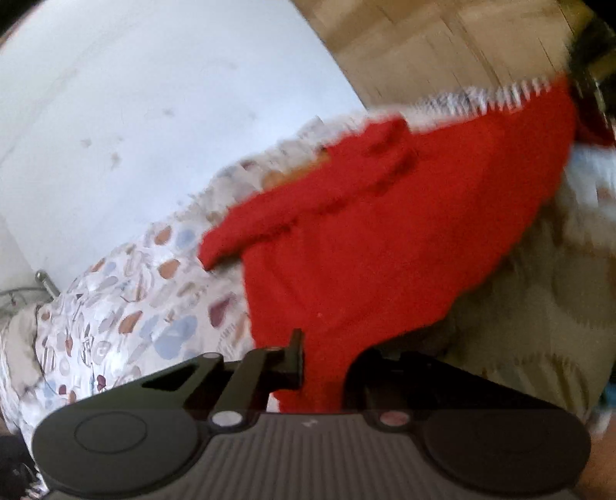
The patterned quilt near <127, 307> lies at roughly 0.466 m from the camera.
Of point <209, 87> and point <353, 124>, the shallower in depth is point <353, 124>.
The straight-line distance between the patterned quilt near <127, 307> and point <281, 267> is 0.395 m.
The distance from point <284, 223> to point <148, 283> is 0.352 m.
